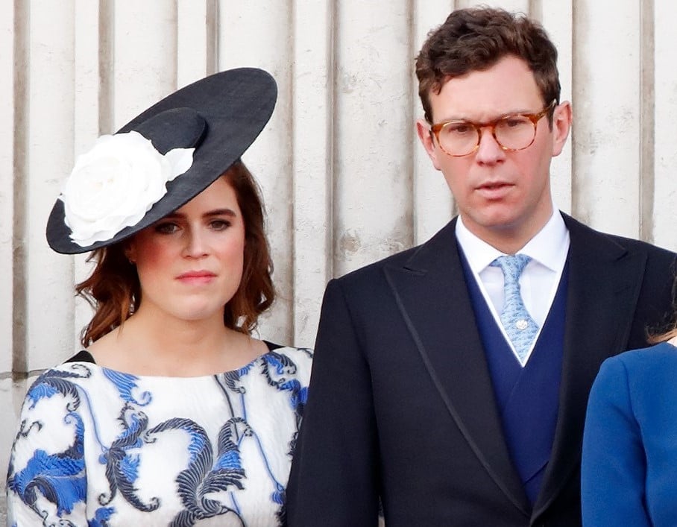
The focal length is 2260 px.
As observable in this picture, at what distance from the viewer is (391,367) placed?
16.0 feet

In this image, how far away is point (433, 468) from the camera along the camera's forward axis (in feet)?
15.5

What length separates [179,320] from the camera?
542 cm

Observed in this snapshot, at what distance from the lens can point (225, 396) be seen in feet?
17.7

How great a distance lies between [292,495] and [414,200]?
1645mm

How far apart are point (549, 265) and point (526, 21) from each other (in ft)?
1.87

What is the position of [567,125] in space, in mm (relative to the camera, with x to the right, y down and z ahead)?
(521, -314, 5133)

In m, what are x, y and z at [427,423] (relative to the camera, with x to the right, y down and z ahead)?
(0.19, 0.34, 4.77)

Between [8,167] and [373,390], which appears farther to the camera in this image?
[8,167]

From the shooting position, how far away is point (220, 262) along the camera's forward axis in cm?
527

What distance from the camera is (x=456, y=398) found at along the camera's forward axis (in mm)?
4730

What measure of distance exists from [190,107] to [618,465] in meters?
1.81

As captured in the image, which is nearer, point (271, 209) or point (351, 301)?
point (351, 301)

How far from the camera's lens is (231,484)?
5171mm

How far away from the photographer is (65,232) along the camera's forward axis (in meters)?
5.23

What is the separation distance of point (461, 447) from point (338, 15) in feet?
7.44

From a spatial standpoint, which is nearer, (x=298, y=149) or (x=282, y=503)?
(x=282, y=503)

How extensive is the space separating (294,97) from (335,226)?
0.40m

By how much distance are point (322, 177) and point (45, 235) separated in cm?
84

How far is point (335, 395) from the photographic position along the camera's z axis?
4.92 metres

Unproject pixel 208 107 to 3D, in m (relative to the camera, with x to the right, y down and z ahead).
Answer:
(-0.31, -0.37, 5.40)
